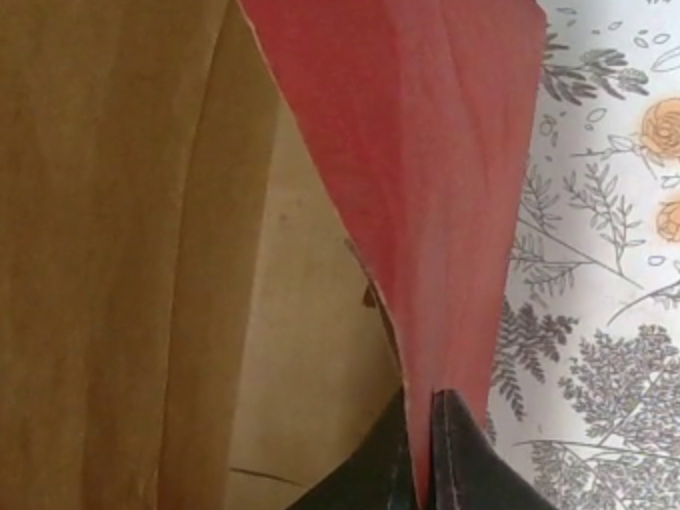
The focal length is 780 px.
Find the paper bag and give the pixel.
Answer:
(391, 53)

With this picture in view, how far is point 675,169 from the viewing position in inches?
12.74

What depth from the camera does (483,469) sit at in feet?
0.323

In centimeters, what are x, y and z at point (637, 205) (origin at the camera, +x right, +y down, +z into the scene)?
(13.0, -2.2, 33.0)

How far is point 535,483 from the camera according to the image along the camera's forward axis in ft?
1.134

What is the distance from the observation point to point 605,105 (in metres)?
0.340

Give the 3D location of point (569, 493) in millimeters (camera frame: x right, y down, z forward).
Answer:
(104, 108, 338)

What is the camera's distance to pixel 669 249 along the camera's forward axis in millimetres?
323

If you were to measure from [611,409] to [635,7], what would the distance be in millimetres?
179

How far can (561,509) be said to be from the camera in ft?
1.113

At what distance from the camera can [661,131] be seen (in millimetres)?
327

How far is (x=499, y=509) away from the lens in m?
0.085
